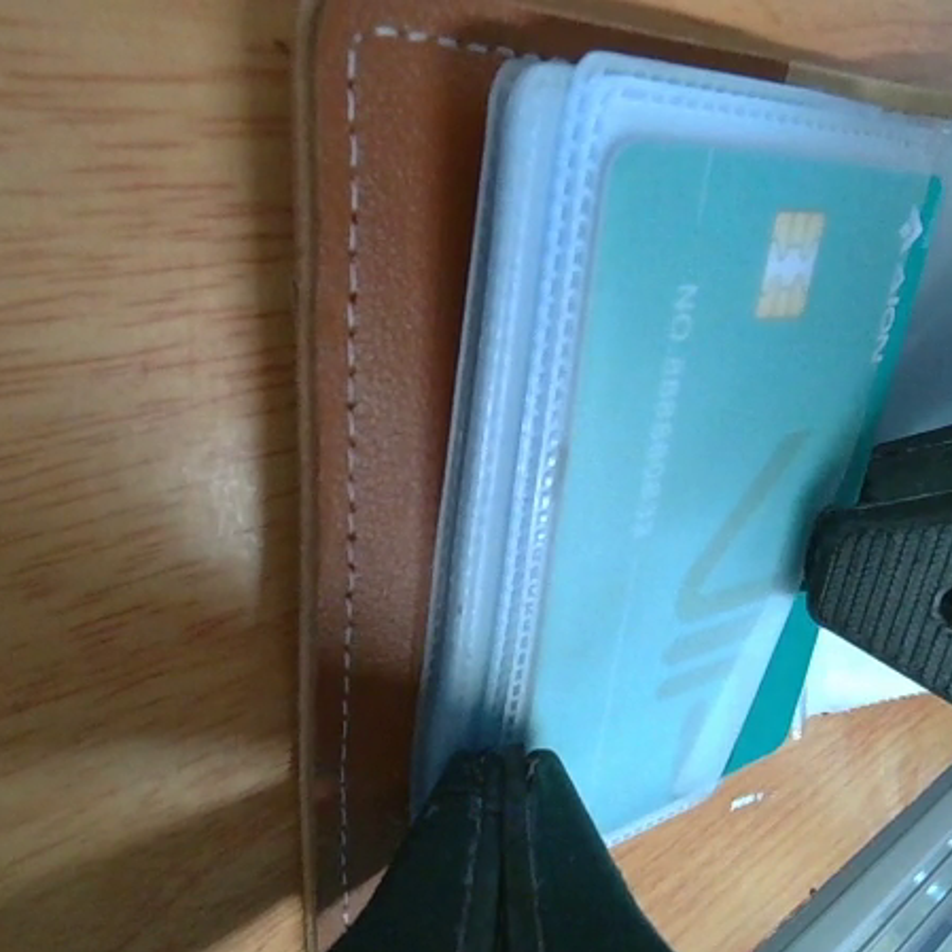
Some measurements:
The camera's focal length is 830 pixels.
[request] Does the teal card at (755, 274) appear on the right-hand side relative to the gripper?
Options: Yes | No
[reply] Yes
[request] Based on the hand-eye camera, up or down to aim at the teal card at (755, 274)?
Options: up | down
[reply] up
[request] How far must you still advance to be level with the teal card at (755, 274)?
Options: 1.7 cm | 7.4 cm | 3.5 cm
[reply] 1.7 cm
